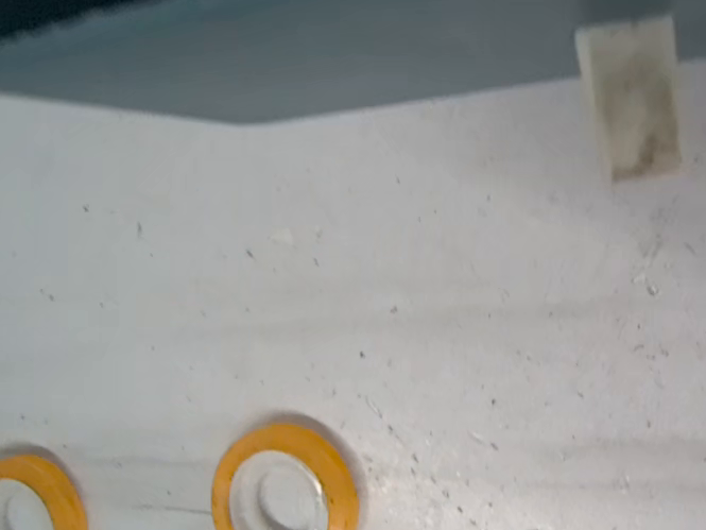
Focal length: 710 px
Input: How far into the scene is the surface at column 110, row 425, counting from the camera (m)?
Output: 0.298 meters
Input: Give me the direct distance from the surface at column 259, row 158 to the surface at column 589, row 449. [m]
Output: 0.143 meters
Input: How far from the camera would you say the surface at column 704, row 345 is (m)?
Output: 0.194 meters
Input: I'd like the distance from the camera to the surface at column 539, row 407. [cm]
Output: 21.9 centimeters
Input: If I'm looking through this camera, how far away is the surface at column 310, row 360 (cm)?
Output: 25.7 centimeters
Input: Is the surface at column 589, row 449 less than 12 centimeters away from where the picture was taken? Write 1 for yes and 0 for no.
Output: 0
